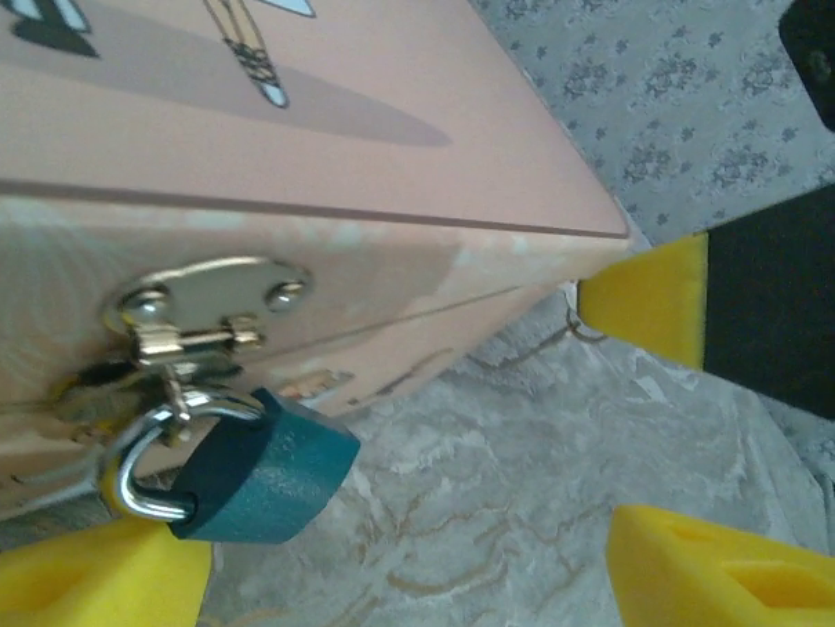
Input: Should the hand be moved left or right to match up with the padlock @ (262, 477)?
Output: The padlock @ (262, 477)? left.
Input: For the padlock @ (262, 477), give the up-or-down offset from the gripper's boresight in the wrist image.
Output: Offset is 2.1 cm up.
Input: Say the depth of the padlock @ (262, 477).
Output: Its depth is about 7.5 cm.
